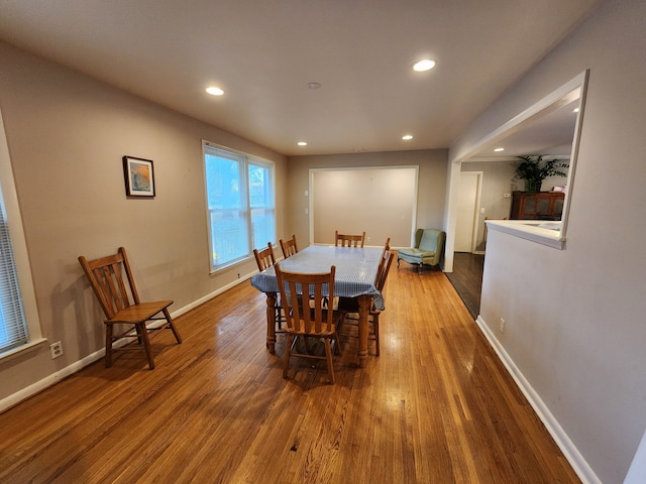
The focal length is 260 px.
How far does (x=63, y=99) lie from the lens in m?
1.93

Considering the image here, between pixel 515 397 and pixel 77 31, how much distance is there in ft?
11.9

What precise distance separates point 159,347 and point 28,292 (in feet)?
3.44

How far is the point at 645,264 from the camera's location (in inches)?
40.4

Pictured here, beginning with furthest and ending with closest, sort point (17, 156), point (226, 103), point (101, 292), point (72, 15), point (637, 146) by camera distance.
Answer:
point (226, 103) > point (101, 292) > point (17, 156) > point (72, 15) > point (637, 146)

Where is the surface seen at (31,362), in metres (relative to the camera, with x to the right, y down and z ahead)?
(-2.02, 0.84, 1.82)

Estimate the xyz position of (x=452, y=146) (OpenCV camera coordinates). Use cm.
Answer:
(231, -170, 468)

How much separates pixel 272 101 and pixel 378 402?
2.77 meters

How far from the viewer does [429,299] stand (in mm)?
3631

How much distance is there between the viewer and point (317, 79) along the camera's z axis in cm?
212

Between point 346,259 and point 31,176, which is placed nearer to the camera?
point 31,176

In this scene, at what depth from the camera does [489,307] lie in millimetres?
2699

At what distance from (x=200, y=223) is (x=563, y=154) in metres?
7.12

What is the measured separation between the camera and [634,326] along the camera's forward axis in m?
1.07

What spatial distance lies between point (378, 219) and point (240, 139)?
169 inches

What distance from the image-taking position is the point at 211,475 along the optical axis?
4.32 ft

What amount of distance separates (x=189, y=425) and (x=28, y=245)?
5.33 ft

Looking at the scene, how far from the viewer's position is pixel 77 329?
209 centimetres

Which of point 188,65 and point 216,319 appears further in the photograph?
point 216,319

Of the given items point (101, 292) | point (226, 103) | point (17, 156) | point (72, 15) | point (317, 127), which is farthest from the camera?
point (317, 127)

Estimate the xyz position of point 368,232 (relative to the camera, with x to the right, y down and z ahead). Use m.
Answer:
(1.28, -0.27, 7.32)

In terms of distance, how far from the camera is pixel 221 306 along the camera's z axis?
3.42 metres
